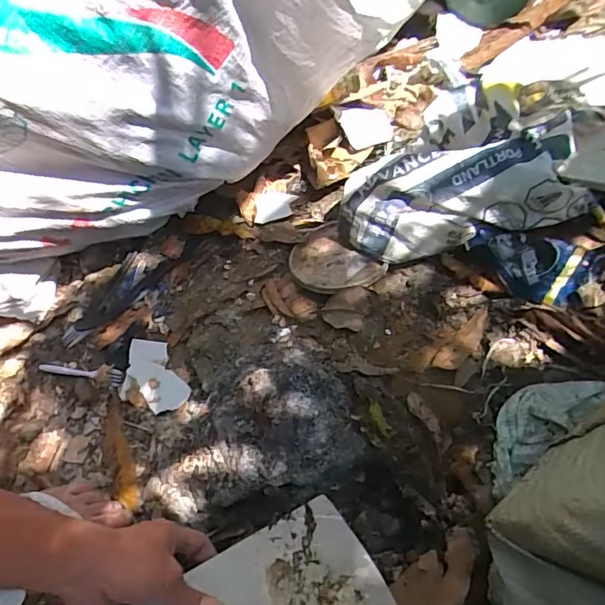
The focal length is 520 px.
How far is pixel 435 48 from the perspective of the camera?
104.8 centimetres

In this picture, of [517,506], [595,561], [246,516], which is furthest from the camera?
[246,516]

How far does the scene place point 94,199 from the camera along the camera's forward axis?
0.743 metres

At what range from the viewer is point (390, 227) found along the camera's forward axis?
738 millimetres

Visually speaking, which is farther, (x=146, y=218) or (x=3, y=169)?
(x=146, y=218)

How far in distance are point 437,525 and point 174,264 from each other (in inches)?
20.97

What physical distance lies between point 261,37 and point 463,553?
0.669m

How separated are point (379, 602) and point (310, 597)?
0.069 m

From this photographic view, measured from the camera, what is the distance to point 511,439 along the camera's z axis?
56.3cm

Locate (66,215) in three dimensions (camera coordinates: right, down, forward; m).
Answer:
(-0.340, -0.124, 0.747)

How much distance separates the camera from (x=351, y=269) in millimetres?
769

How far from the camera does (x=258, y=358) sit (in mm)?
703

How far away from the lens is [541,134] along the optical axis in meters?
0.739

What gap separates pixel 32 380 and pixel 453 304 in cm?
62.0

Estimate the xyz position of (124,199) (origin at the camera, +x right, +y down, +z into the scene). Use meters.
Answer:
(-0.261, -0.151, 0.764)

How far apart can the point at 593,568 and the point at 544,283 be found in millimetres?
383

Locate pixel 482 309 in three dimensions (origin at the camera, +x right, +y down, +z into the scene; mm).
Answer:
(234, 9, 687)

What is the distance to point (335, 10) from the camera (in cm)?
67.4

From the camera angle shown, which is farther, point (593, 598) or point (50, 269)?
point (50, 269)

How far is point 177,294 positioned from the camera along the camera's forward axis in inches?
32.40

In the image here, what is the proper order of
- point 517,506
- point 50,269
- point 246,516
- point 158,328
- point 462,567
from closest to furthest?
1. point 517,506
2. point 462,567
3. point 246,516
4. point 158,328
5. point 50,269

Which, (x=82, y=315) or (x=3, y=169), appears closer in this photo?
(x=3, y=169)

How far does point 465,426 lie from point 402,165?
14.02 inches
